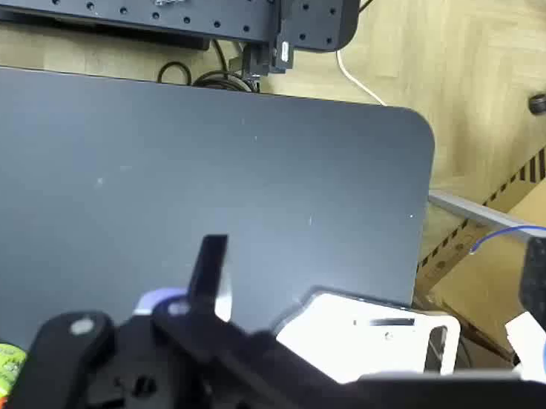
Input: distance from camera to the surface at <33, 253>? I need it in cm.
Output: 63.4 centimetres.
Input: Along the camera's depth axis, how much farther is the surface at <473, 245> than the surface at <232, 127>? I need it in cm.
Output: 89.0 centimetres.
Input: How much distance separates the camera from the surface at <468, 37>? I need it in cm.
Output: 167.2 centimetres.
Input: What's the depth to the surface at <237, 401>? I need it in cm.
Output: 9.3 centimetres.
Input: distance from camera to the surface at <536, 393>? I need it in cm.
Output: 9.3 centimetres.
